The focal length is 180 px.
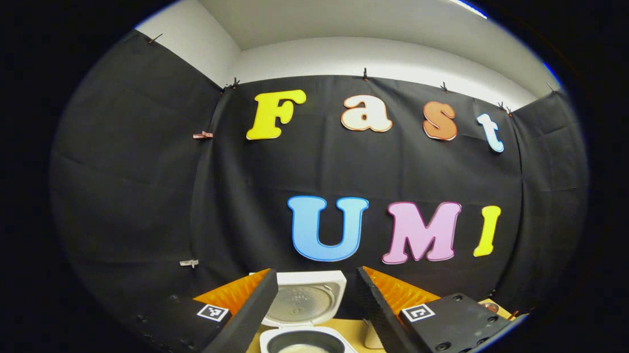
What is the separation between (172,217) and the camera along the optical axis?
63.5 centimetres

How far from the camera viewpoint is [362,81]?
82.2 cm

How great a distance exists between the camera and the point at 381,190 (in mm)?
691

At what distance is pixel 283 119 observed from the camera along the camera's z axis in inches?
32.74

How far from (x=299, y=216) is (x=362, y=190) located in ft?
0.923

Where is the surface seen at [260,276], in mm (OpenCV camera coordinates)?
(-42, 87, 116)

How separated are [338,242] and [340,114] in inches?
25.18

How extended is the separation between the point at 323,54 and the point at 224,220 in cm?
125.0

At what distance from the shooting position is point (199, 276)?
0.667 metres

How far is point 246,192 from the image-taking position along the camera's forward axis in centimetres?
78.0

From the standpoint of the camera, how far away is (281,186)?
0.761 meters

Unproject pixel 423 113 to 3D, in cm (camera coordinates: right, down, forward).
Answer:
(52.7, -36.0, 72.5)

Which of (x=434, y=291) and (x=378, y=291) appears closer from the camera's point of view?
(x=378, y=291)

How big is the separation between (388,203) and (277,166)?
503 mm

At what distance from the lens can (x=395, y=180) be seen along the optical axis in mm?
689

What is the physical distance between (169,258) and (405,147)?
4.019 feet

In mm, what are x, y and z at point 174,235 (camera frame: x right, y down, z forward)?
(-665, 303, 624)

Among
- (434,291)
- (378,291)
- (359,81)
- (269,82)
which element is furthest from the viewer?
(269,82)

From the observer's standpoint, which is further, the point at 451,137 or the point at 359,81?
the point at 359,81

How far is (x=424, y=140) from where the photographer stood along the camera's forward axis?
69.9cm

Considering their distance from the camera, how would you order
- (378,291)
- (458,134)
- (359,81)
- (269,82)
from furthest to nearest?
1. (269,82)
2. (359,81)
3. (458,134)
4. (378,291)

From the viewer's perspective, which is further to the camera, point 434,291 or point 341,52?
point 341,52

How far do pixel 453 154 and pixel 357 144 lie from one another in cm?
46.7
